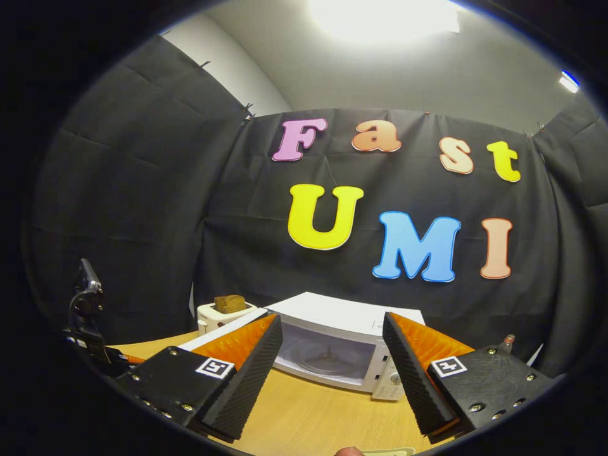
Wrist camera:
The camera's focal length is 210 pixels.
the toaster near column 218, row 318 depth estimate (inches) = 20.5
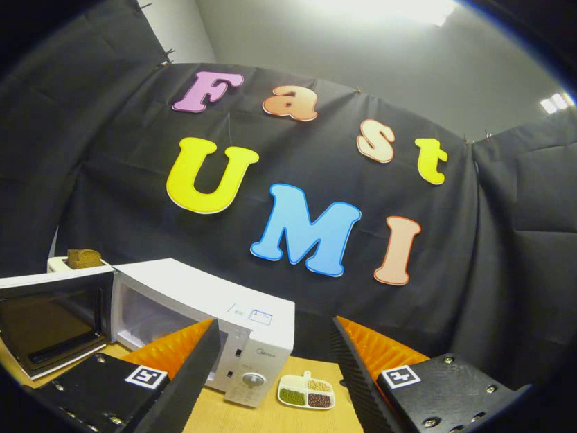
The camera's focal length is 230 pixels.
the small sectioned dish near column 305, row 393 depth estimate (inches) = 16.5
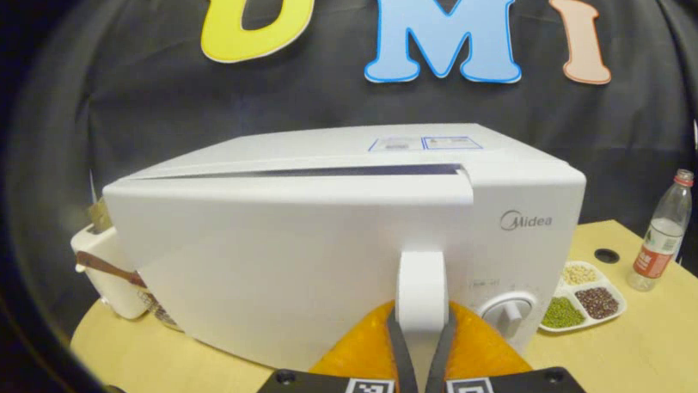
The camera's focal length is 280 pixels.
the door handle near column 422, row 290 depth estimate (inches) = 5.0
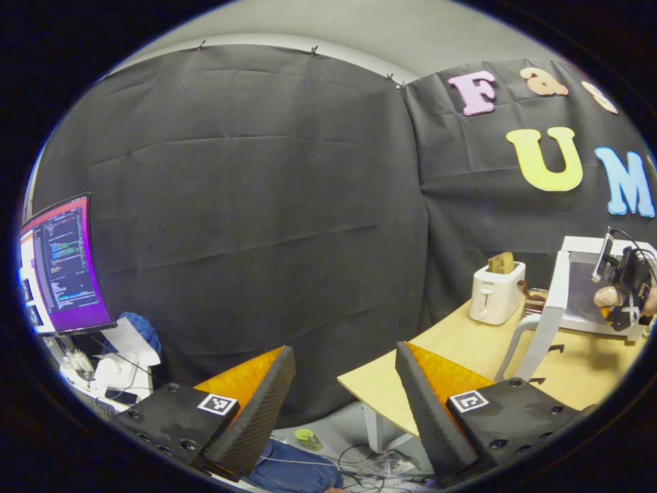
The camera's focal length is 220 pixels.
the black cloth wall near column 248, row 205 depth estimate (inches) = 24.3
